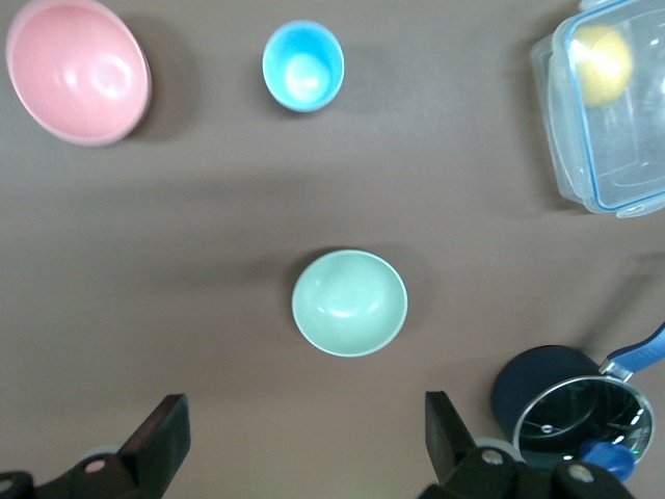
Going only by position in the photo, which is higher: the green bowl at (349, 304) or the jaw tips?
the green bowl at (349, 304)
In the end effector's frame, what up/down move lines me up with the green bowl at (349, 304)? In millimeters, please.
50 mm down
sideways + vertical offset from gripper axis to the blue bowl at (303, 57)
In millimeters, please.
21 mm left and 239 mm up
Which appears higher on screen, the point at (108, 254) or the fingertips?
the point at (108, 254)
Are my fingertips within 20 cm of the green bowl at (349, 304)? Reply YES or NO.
NO
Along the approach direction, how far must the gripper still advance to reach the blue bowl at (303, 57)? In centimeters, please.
30.7 cm
